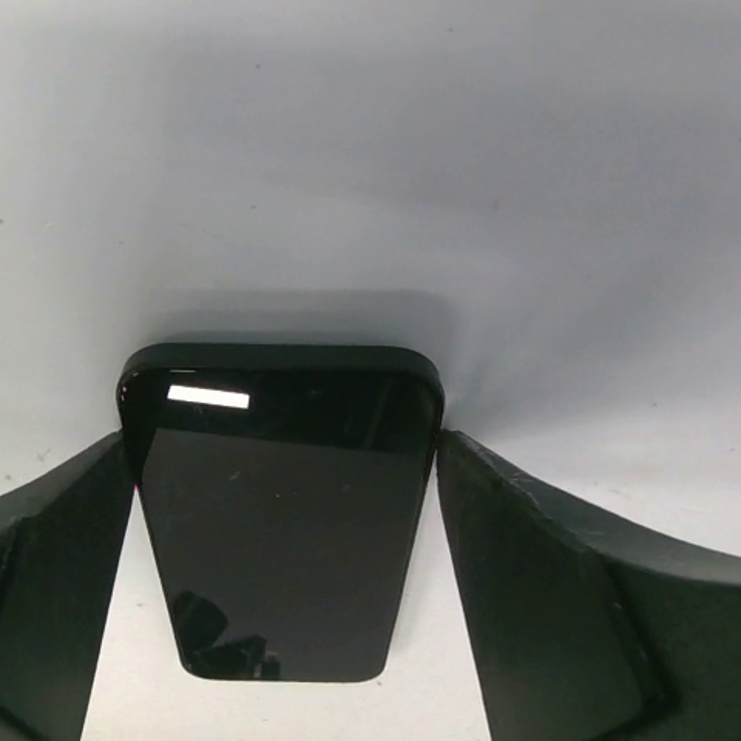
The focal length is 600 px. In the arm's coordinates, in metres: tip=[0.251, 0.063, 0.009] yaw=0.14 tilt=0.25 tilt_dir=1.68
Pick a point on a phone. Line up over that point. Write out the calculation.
Phone: at (278, 541)
Where the gripper would land: (283, 446)
Offset right in the picture ≈ -0.003 m
Offset up in the picture ≈ -0.026 m
Picture right, in the arm's axes = (cos(yaw), sin(yaw)) = (cos(0.14), sin(0.14)) = (0.990, 0.140)
Picture up, in the arm's axes = (-sin(yaw), cos(yaw)) = (-0.140, 0.990)
Move = offset right × picture right + offset up × picture up = -0.003 × (0.990, 0.140) + (-0.026) × (-0.140, 0.990) = (0.001, -0.026) m
New position = tip + move = (0.251, 0.063) + (0.001, -0.026) = (0.252, 0.037) m
Length of the move = √(0.001² + (-0.026)²) = 0.026 m
Lined up to begin with (within 0.02 m)? 0.026 ≥ 0.02, so no
